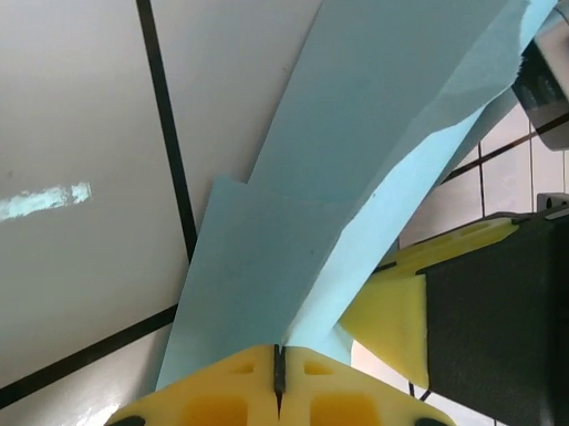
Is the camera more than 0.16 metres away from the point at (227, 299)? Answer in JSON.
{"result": false}
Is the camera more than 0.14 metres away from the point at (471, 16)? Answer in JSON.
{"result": false}
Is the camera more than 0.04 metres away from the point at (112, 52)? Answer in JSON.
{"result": true}
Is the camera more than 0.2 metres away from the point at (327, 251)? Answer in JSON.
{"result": false}
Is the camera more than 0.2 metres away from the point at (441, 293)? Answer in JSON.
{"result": false}
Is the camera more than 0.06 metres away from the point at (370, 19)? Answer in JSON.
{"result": true}
